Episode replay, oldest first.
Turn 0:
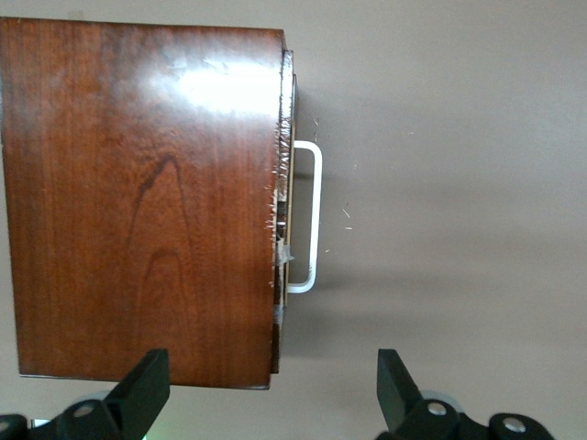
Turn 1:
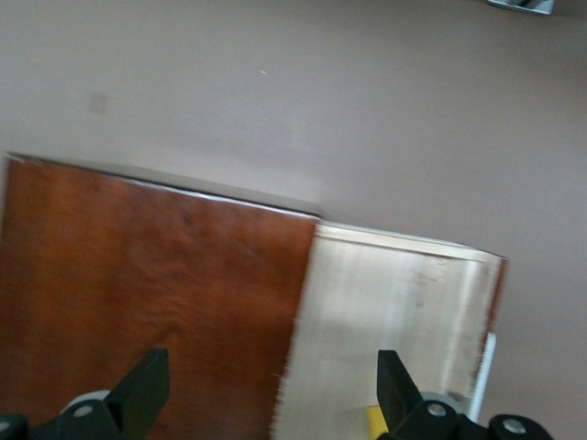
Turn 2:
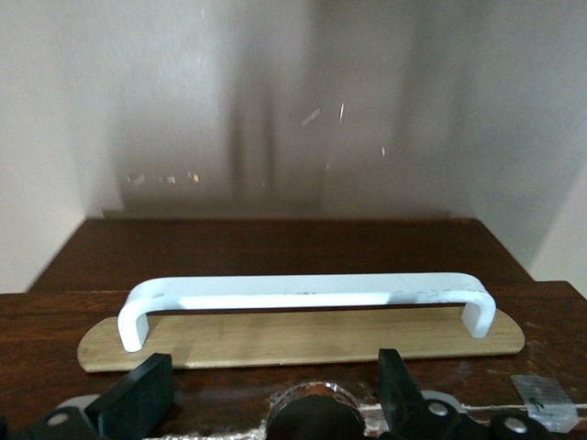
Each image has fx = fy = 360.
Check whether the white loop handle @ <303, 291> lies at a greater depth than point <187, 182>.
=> No.
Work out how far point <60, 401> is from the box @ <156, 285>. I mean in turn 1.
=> 0.135 m.
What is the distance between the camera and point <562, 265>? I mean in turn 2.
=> 0.363 m.
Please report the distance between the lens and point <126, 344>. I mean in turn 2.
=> 0.162 m.
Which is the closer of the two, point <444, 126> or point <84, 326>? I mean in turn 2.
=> Point <84, 326>.
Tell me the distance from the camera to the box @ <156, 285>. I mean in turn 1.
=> 0.292 m.
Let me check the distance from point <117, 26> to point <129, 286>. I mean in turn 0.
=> 0.238 m.
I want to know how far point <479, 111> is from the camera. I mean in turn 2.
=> 0.268 m.
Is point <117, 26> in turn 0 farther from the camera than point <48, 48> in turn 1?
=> No.
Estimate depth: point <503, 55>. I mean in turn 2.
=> 0.247 m.
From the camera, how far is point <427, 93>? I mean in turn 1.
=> 0.475 m.
